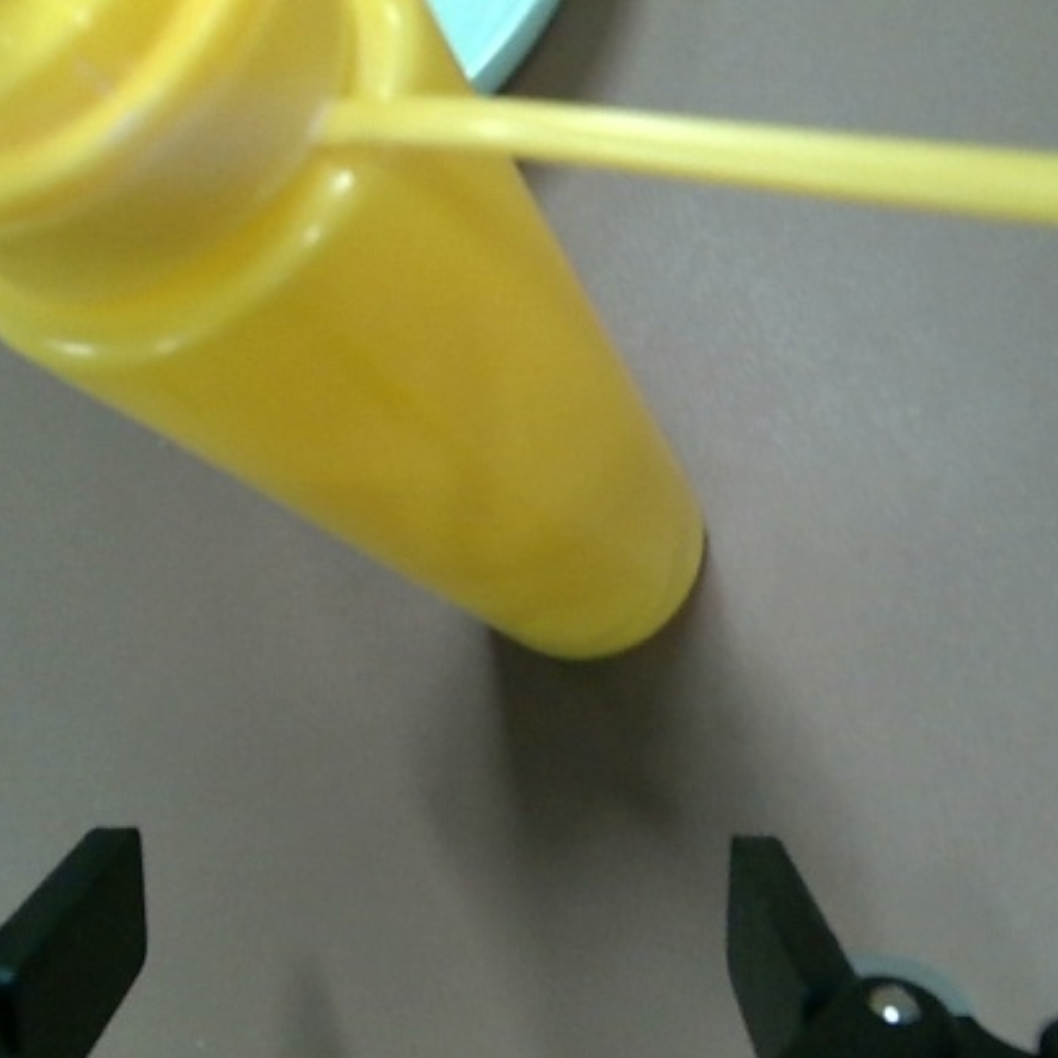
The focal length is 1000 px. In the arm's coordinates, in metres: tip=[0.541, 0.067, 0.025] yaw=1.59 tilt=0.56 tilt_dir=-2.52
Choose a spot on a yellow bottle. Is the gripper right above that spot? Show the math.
Yellow bottle: at (101, 65)
Where the gripper would land: (507, 855)
Offset right in the picture ~ 0.026 m (measured in the arm's xy plane; from this camera angle, the point appears left of the landing spot)
Offset up in the picture ~ 0.051 m
Picture right, in the arm's axes = (cos(yaw), sin(yaw)) = (cos(1.59), sin(1.59)) = (-0.019, 1.000)
Picture up, in the arm's axes = (-sin(yaw), cos(yaw)) = (-1.000, -0.019)
Move = offset right * picture right + offset up * picture up = 0.026 * (-0.019, 1.000) + 0.051 * (-1.000, -0.019) = (-0.051, 0.025) m
New position = tip + move = (0.541, 0.067) + (-0.051, 0.025) = (0.490, 0.092) m
Length of the move = sqrt((-0.051)**2 + 0.025**2) = 0.057 m
Lined up (within 0.02 m)? 0.057 >= 0.02, so no
